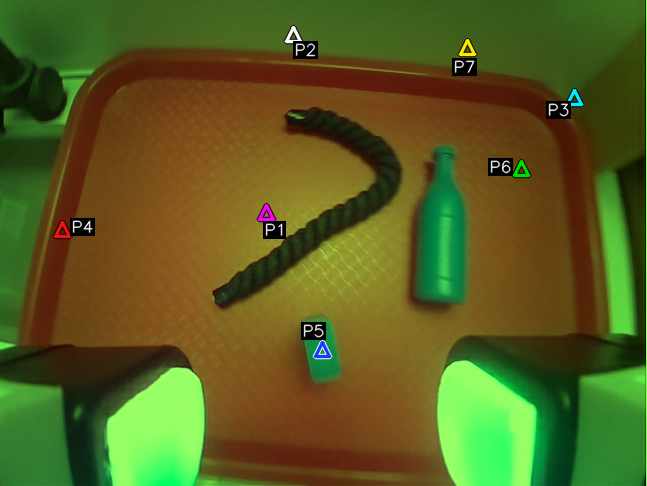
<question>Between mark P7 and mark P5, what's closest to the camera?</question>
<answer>mark P5</answer>
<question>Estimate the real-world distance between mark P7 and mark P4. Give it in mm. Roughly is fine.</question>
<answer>337 millimetres</answer>
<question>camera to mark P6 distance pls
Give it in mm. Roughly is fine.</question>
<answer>255 millimetres</answer>
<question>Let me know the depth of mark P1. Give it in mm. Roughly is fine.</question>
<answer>247 millimetres</answer>
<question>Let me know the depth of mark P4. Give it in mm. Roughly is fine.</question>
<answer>238 millimetres</answer>
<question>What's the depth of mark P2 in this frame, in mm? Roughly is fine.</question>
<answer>251 millimetres</answer>
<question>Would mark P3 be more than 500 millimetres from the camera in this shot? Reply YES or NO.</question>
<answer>NO</answer>
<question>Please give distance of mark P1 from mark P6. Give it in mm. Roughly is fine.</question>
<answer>203 millimetres</answer>
